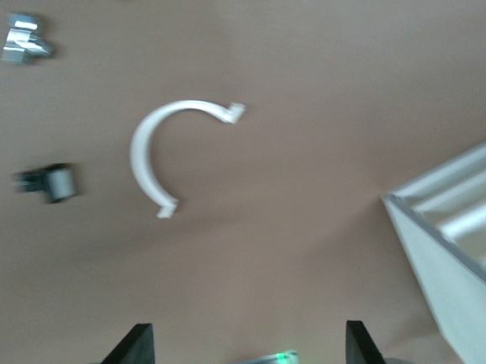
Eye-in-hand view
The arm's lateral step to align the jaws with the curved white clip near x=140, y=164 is seventeen centimetres to the left.
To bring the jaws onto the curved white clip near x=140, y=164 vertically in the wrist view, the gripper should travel nine centimetres up.
